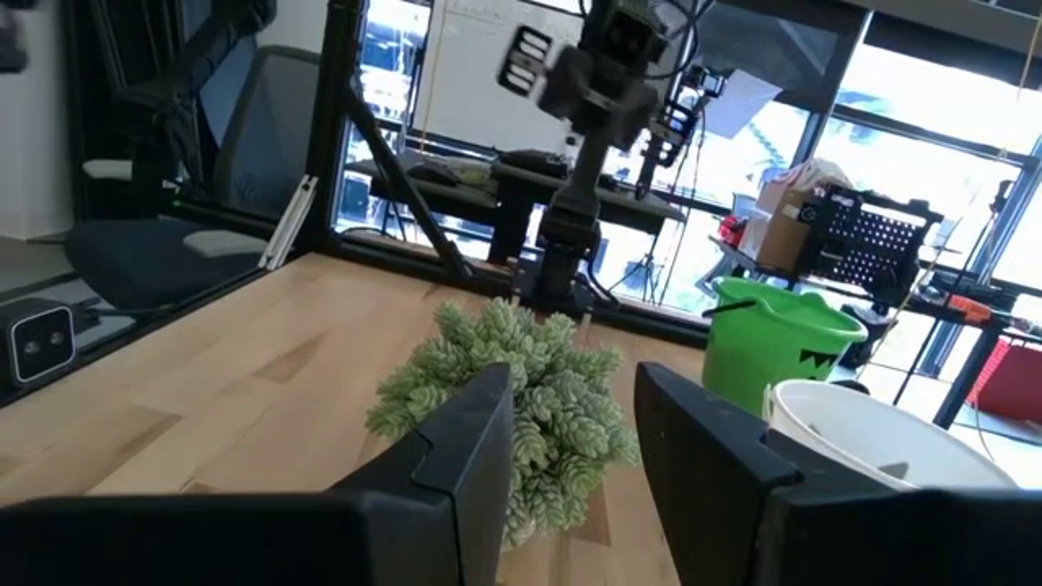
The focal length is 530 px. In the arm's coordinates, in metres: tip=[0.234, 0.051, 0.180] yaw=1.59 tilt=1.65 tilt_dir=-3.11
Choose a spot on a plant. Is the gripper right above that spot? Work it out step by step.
Plant: at (557, 414)
Going straight down, the gripper lands: below the picture
Error right in the picture: about 0.027 m
Error up in the picture: about 0.149 m
Picture right, in the arm's axes = (cos(yaw), sin(yaw)) = (cos(1.59), sin(1.59)) = (-0.019, 1.000)
Picture up, in the arm's axes = (-sin(yaw), cos(yaw)) = (-1.000, -0.019)
Move = error right * picture right + error up * picture up = 0.027 * (-0.019, 1.000) + 0.149 * (-1.000, -0.019) = (-0.150, 0.024) m
New position = tip + move = (0.234, 0.051) + (-0.150, 0.024) = (0.084, 0.075) m
Distance to move = sqrt((-0.150)^2 + 0.024^2) = 0.152 m
Lined up (within 0.02 m)? 0.152 >= 0.02, so no
